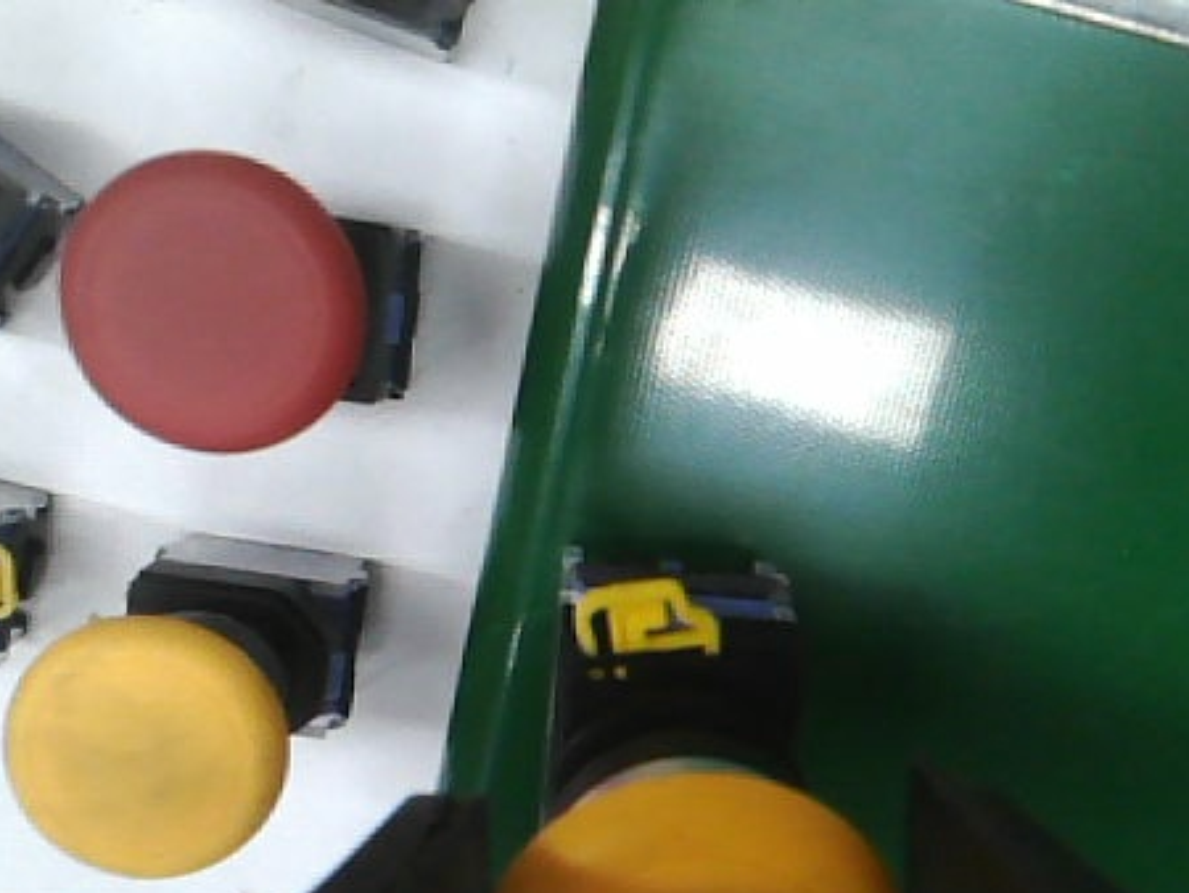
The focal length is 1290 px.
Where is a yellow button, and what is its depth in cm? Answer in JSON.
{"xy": [144, 727], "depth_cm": 17.9}
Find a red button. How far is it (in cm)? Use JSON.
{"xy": [212, 284], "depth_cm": 16.7}
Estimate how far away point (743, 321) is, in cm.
17.8
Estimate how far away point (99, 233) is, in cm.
16.5
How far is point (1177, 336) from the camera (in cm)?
18.4
